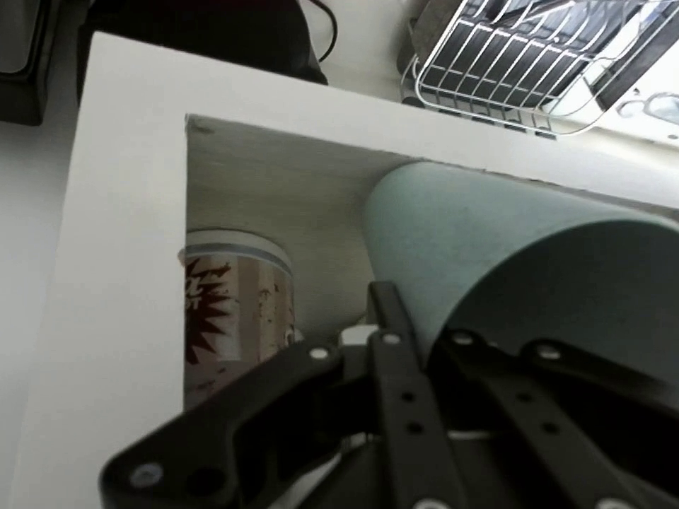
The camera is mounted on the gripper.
Question: Is distance camera to the bottom shelf seen at column 264, row 152 smaller than 0.57 metres? Answer in JSON.
Answer: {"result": true}

Question: Has the red starburst label seen at column 201, row 318 got more than 0.4 metres of space between it and the camera? Answer in JSON.
Answer: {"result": false}

Question: From the camera's point of view, is point column 329, row 226 or point column 607, row 279 farther away? Answer in JSON.
Answer: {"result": "point column 329, row 226"}

Question: How far into the scene is the pale blue cup seen at column 456, row 226, counting from the camera in meters? Answer in JSON.
Answer: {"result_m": 0.167}

Question: How far from the camera would you say point column 279, row 266 is in meters? Answer in JSON.
Answer: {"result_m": 0.284}

Question: I need to know if point column 544, row 306 is closer than 0.5 metres to the camera. Answer in JSON.
Answer: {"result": true}

Question: Compute the depth of point column 381, row 75 in camera coordinates. (in meters) Answer in JSON.
Answer: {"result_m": 0.837}

